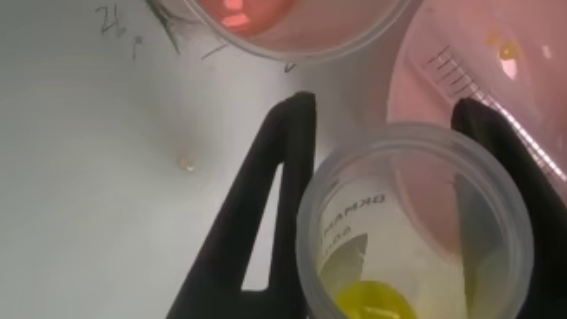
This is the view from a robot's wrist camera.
* **the spot at (479, 68) depth value (inches):** 11.1
* **the spot at (226, 174) depth value (inches):** 10.4
* **the spot at (123, 45) depth value (inches):** 9.5
* **the spot at (44, 75) depth value (inches):** 9.2
* **the spot at (543, 23) depth value (inches):** 10.5
* **the spot at (21, 221) depth value (inches):** 9.6
* **the spot at (538, 104) camera distance (inches):** 11.3
* **the spot at (123, 45)–the spot at (226, 174) distance (inches):** 2.8
